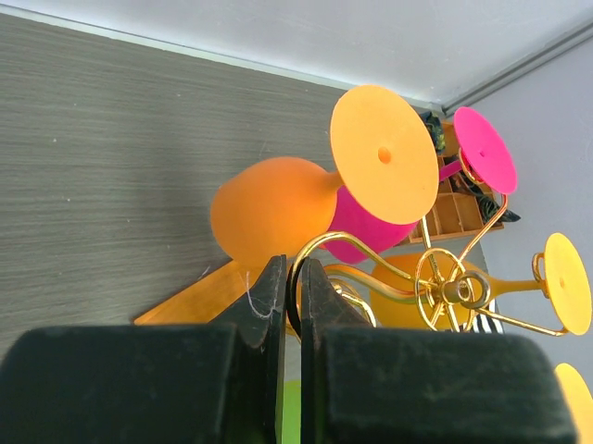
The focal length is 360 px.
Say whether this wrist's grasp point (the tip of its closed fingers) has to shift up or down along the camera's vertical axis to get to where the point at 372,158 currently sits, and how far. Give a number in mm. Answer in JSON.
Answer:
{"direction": "up", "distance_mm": 50}

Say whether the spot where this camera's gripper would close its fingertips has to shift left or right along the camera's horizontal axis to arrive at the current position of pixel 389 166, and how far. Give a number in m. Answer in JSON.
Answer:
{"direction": "right", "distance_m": 0.050}

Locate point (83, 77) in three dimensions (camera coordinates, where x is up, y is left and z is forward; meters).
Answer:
(0.184, 0.266, 0.448)

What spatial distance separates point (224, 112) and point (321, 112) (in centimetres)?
19.8

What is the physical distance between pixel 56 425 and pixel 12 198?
448mm

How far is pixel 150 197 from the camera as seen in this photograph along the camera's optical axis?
457 millimetres

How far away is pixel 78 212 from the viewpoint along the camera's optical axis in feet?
1.336

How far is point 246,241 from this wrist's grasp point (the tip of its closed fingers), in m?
0.143

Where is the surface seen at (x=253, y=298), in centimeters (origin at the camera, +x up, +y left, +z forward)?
(-2.0, 1.2, 9.8)

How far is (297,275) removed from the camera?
0.126 m

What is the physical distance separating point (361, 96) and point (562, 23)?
2.556 ft

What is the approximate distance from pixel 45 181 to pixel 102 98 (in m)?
0.130

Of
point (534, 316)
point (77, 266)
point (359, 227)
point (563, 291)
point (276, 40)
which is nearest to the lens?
point (563, 291)

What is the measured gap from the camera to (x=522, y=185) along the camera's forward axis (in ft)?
2.704

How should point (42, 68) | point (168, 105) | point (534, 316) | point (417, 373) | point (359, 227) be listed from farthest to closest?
1. point (534, 316)
2. point (168, 105)
3. point (42, 68)
4. point (359, 227)
5. point (417, 373)

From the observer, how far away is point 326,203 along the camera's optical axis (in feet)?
0.806

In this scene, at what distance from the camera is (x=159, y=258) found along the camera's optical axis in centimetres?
44.3

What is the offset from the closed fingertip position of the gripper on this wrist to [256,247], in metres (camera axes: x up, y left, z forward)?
(-0.001, 0.029, 0.134)

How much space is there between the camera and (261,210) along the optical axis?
266 mm

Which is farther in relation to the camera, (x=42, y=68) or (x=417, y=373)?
(x=42, y=68)

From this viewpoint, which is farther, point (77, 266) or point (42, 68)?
point (42, 68)

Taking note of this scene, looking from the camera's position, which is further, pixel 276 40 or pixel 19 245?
pixel 276 40

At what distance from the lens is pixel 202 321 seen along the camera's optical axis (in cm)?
43.2

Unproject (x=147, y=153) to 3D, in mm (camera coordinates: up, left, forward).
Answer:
(92, 194, 470)

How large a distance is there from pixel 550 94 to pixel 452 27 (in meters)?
0.302

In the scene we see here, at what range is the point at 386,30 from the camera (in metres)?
0.622

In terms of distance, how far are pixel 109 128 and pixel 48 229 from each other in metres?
0.146
